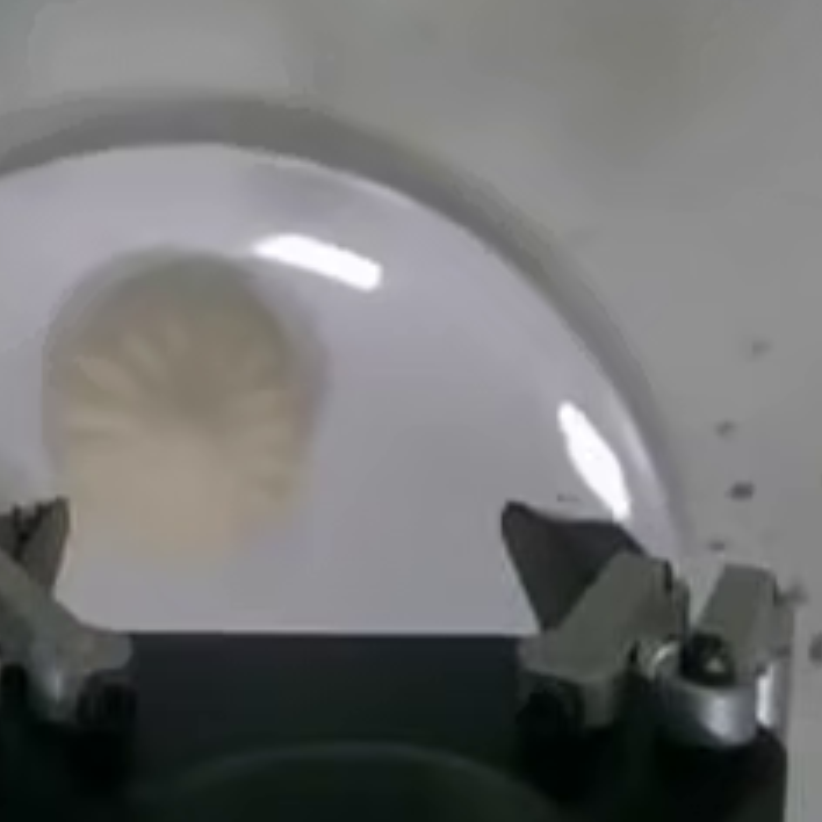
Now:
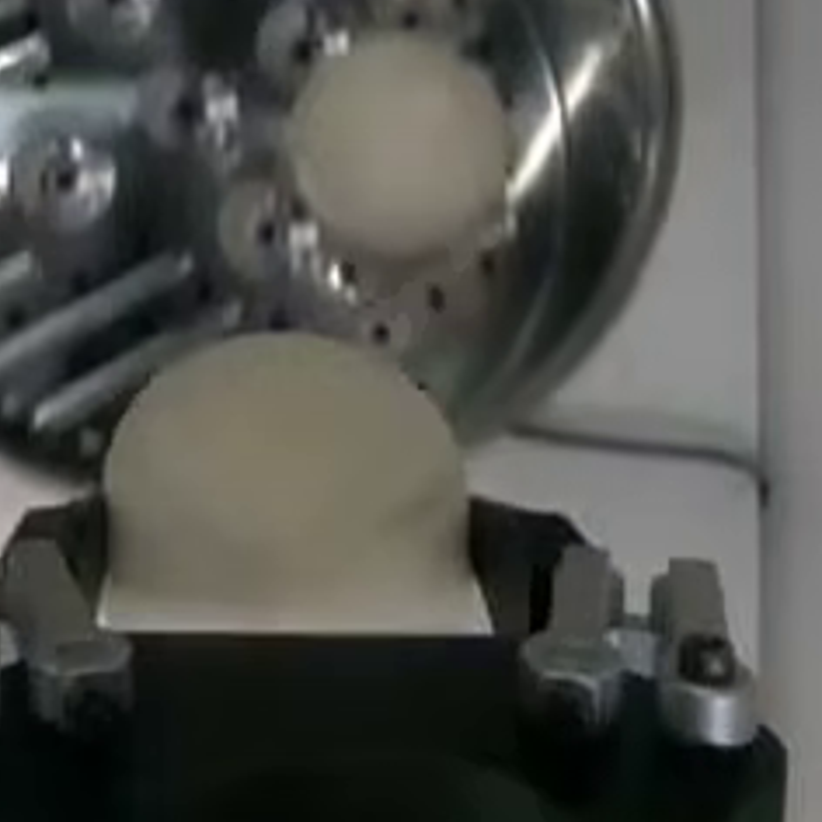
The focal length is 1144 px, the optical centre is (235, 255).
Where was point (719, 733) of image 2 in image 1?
on the gripper
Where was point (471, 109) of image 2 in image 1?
out of view
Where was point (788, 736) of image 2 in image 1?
out of view
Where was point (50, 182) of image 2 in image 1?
out of view
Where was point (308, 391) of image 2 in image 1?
out of view
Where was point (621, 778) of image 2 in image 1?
on the gripper
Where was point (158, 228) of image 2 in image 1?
out of view
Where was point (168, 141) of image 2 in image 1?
out of view
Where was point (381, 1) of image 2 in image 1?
out of view
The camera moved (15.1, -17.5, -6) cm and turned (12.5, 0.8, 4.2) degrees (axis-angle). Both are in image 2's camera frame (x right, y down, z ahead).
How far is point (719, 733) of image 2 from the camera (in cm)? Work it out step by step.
Match in image 1: it moves with the camera, so can't triangulate
Depth by eye ≈ 14.8 cm
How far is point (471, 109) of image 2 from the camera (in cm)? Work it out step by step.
Match in image 1: out of view, so can't triangulate
Depth by eye ≈ 36.6 cm
